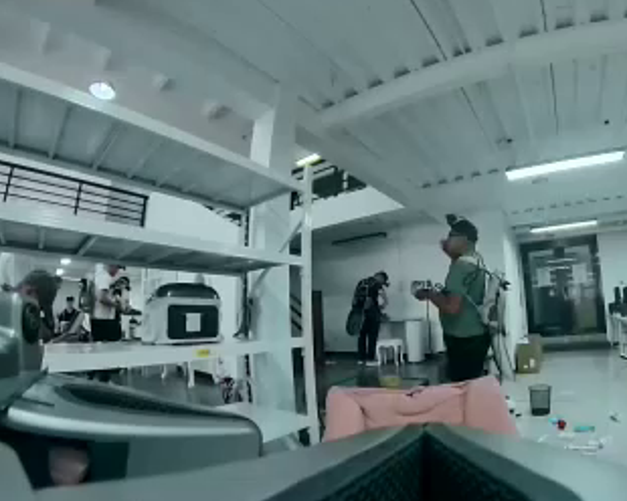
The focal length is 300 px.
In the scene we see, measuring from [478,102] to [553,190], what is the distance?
2534 millimetres

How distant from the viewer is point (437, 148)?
3008mm

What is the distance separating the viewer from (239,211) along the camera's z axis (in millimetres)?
2123

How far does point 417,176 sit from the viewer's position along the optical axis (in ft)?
12.152

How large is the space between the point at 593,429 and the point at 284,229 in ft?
9.381

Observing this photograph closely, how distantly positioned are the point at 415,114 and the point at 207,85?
169.1 cm

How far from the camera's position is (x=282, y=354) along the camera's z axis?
1978mm

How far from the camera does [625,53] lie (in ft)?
3.878

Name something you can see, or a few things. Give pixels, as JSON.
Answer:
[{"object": "standing person", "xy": [468, 304]}]

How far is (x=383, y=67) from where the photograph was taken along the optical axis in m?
2.059

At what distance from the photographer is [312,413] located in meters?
1.519

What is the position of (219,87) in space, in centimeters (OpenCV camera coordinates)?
(-69.5, -110.3, 208.0)

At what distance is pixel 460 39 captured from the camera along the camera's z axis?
1658mm

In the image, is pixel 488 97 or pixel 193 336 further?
pixel 488 97

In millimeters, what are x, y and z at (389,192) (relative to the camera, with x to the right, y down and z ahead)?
(905, -725, 3670)

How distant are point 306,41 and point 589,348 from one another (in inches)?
232.79

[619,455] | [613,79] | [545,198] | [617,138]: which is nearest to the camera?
[619,455]

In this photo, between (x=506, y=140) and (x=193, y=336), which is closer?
(x=193, y=336)
